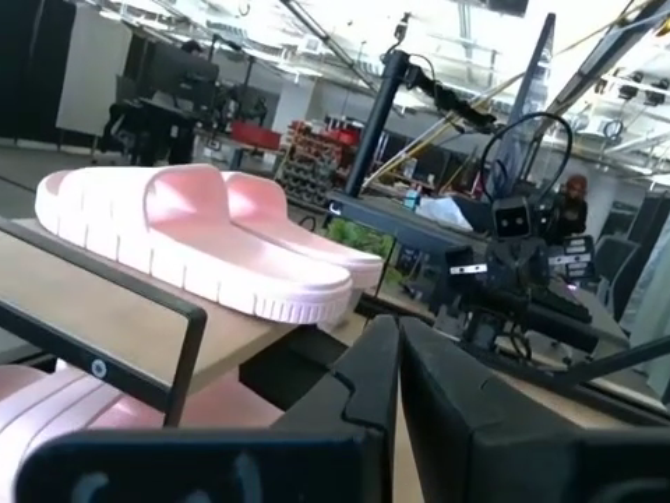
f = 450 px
Distance between the point at (475, 63) and the point at (129, 365) please
In cm, please.
Answer:
463.8
For this image, determine the depth of the point at (112, 419). In cm, please.
Answer:
28.9
Pick the farther one: the point at (53, 74) or the point at (129, 365).
Answer:
point at (53, 74)
